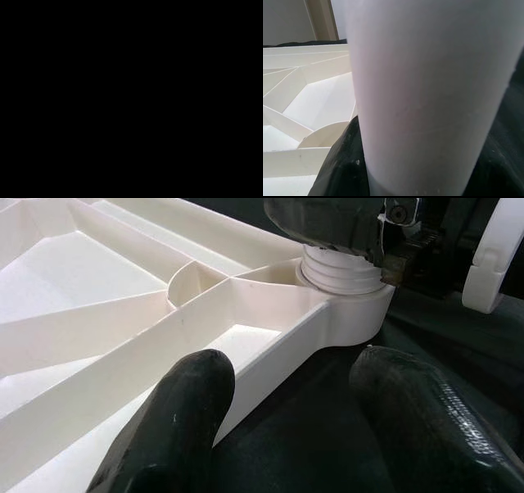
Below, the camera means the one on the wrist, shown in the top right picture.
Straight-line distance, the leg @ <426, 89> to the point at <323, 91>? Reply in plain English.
Taking depth into account, the leg @ <426, 89> and the point at <323, 91> are 23.6 centimeters apart.
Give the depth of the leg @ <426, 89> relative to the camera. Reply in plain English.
The camera sees the leg @ <426, 89> at a depth of 4.9 centimeters.
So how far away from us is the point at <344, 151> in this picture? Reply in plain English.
The distance from the camera to the point at <344, 151> is 6.0 centimeters.
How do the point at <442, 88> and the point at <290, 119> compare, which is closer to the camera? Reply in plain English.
Of the point at <442, 88> and the point at <290, 119>, the one in front from the camera's view is the point at <442, 88>.
